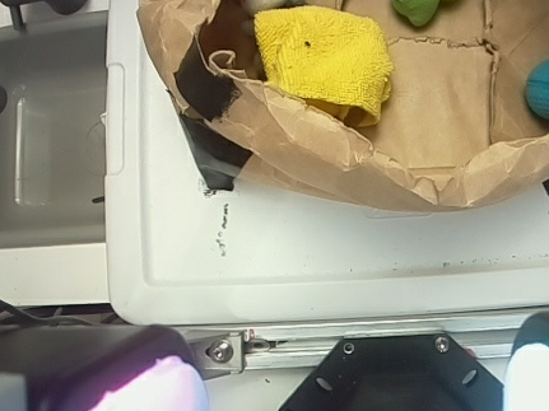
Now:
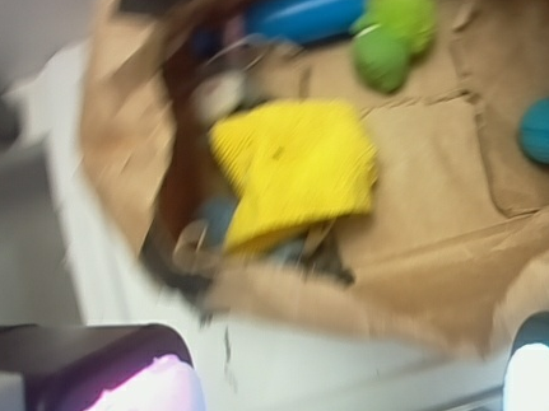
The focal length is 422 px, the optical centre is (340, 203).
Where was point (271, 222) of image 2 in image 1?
[288, 94]
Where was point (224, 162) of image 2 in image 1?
[261, 45]
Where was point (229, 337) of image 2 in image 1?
[228, 212]
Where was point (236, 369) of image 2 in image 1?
[227, 240]
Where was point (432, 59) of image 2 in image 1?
[462, 8]
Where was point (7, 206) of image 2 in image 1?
[58, 64]
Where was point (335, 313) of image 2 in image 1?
[324, 145]
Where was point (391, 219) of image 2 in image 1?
[394, 138]
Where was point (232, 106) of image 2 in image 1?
[277, 2]
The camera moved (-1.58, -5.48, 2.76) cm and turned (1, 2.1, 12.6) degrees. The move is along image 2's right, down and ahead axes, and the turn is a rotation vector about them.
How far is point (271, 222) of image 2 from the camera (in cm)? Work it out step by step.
Match in image 1: (288, 94)
Lens distortion: small
Corrected for the turn = (288, 94) rotated by (-1, -2.1, -12.6) degrees = (251, 117)
Parallax in y = 117 - 222 = -105 px
Pixels from centre = 117 - 203 = -86 px
Depth = (focal length * move down - pixels from centre * move ahead) / parallax = (422 * (-5.48) - (-86) * 2.76) / (-105) = (-2312.56 - (-237.36)) / (-105) = -2075.2 / (-105) = 19.8 cm
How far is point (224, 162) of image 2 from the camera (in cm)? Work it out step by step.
Match in image 1: (261, 45)
Lens distortion: small
Corrected for the turn = (261, 45) rotated by (-1, -2.1, -12.6) degrees = (214, 75)
Parallax in y = 75 - 162 = -87 px
Pixels from centre = 75 - 203 = -128 px
Depth = (focal length * move down - pixels from centre * move ahead) / parallax = (422 * (-5.48) - (-128) * 2.76) / (-87) = (-2312.56 - (-353.28)) / (-87) = -1959.28 / (-87) = 22.5 cm
